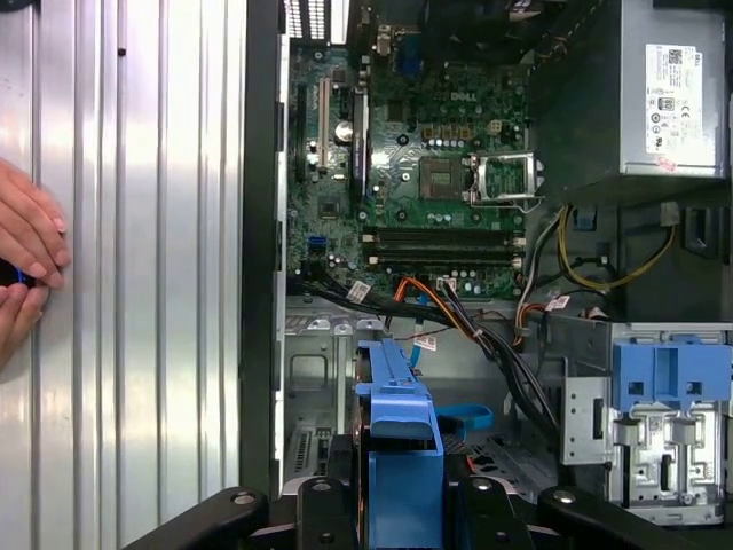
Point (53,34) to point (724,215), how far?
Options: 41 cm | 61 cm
61 cm
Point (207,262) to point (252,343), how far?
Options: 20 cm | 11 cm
20 cm
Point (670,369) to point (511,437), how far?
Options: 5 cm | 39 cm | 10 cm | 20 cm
20 cm
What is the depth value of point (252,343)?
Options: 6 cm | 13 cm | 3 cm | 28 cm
28 cm
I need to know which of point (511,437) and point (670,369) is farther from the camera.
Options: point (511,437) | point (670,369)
point (511,437)
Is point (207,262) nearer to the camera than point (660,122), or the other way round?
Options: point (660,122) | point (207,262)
point (660,122)
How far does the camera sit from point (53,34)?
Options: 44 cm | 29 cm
44 cm
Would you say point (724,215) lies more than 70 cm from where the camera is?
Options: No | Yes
No
